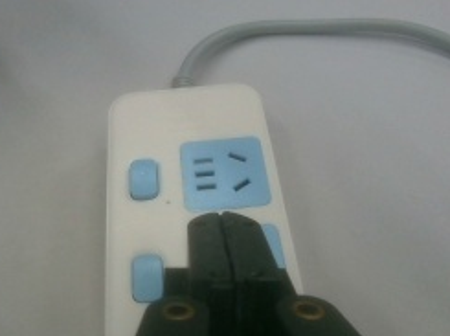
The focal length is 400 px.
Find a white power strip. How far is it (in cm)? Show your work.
Pixel: (191, 168)
Endpoints: (107, 229), (280, 191)
Size in the image = √((280 - 107)² + (229 - 191)²) = 177 px
Real size ≈ 6.9 cm
Distance = focal length × real size / size in the image = 400 × 6.9 / 177 = 15.6 cm
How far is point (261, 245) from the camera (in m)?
0.094
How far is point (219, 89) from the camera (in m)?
0.184
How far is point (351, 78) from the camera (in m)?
0.222
